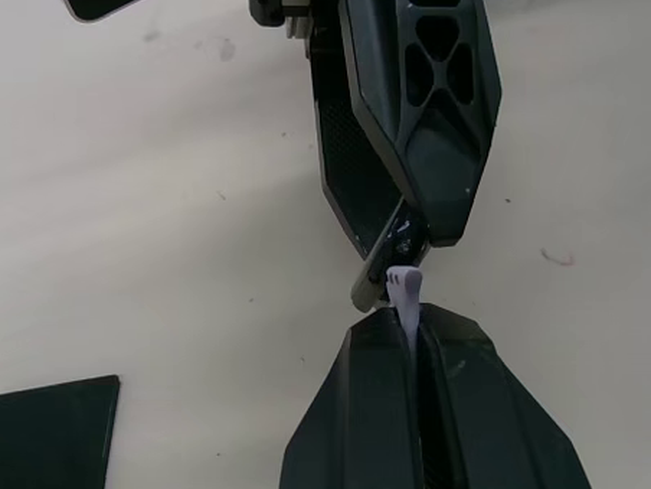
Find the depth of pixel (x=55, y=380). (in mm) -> Approximately 228 mm.
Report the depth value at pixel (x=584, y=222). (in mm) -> Approximately 190 mm.
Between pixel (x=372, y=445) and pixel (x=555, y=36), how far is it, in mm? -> Approximately 231 mm.
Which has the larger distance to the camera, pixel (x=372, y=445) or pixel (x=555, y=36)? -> Pixel (x=555, y=36).
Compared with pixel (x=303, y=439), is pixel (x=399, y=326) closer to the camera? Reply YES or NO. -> NO.
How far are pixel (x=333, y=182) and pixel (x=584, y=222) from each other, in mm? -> Approximately 96 mm.
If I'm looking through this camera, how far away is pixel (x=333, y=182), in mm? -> Approximately 151 mm.
